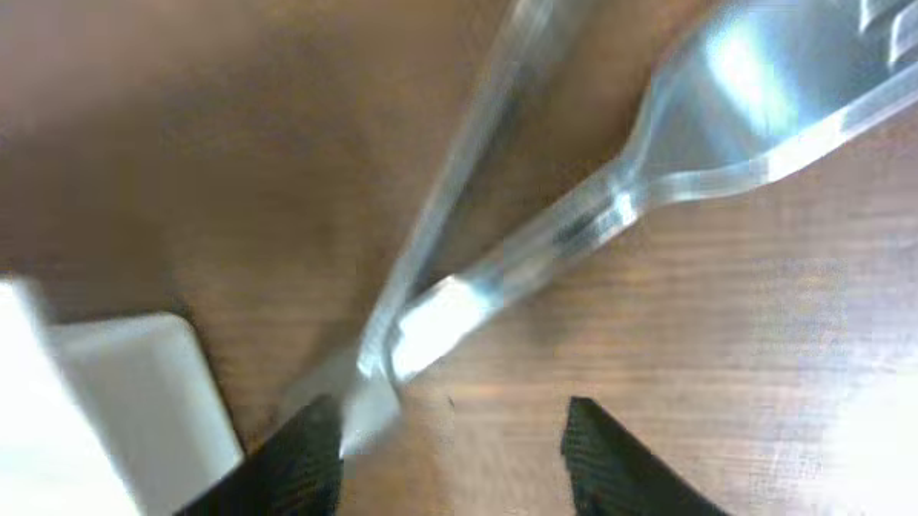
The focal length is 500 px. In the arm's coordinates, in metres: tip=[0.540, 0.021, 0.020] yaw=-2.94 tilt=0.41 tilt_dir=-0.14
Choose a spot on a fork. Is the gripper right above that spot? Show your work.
Fork: at (814, 56)
Going straight down, the gripper lands at: (491, 355)
Offset right in the image ≈ 0.052 m
Offset up in the image ≈ 0.067 m
Image right, in the arm's axes = (cos(yaw), sin(yaw)) = (cos(-2.94), sin(-2.94)) = (-0.980, -0.200)
Image up, in the arm's axes = (-sin(yaw), cos(yaw)) = (0.200, -0.980)
Move = offset right * image right + offset up * image up = 0.052 * (-0.980, -0.200) + 0.067 * (0.200, -0.980) = (-0.038, -0.076) m
Goal = tip + move = (0.540, 0.021) + (-0.038, -0.076) = (0.502, -0.055) m
Distance to move = sqrt((-0.038)^2 + (-0.076)^2) = 0.085 m
Lined up (within 0.02 m)? 0.085 >= 0.02, so no
